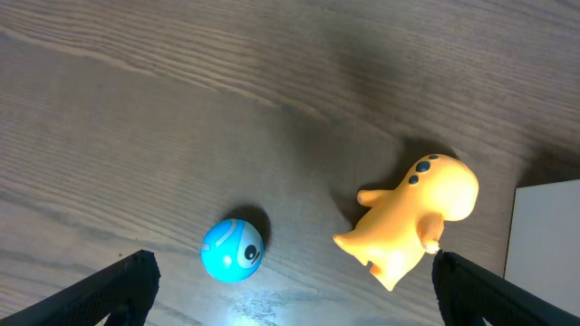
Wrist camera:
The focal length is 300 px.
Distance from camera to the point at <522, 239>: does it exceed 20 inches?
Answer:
Nope.
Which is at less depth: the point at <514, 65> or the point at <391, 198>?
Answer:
The point at <391, 198>.
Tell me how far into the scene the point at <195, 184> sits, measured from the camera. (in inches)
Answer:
13.1 inches.
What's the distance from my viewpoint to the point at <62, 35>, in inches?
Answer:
14.8 inches.
